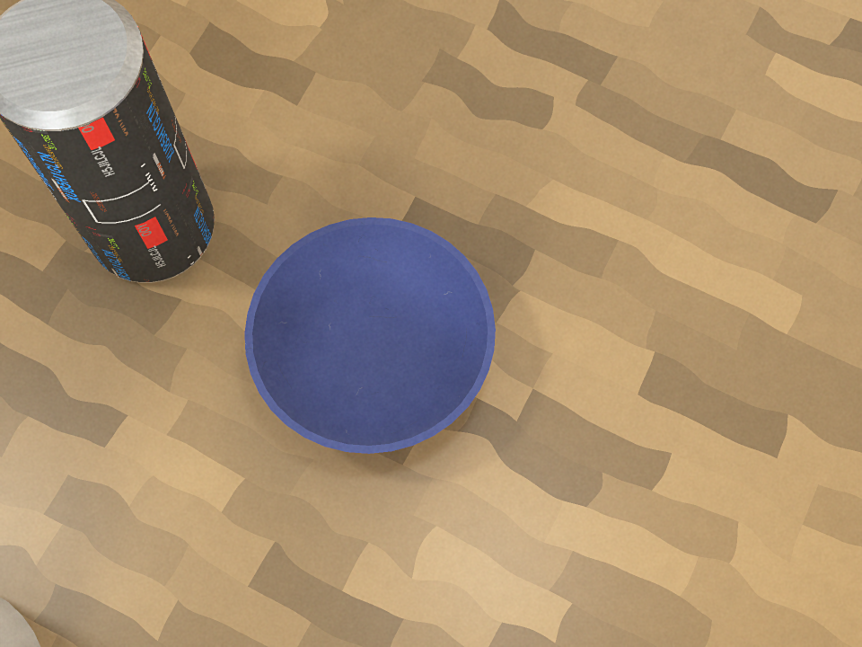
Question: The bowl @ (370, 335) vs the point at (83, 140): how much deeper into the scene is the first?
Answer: 10.0 cm

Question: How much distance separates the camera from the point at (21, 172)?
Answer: 51.8 cm

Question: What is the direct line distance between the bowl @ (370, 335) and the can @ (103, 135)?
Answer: 14.3 cm

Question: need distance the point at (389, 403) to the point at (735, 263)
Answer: 15.5 cm

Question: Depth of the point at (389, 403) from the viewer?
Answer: 47.5 cm

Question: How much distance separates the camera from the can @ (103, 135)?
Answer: 38.7 cm

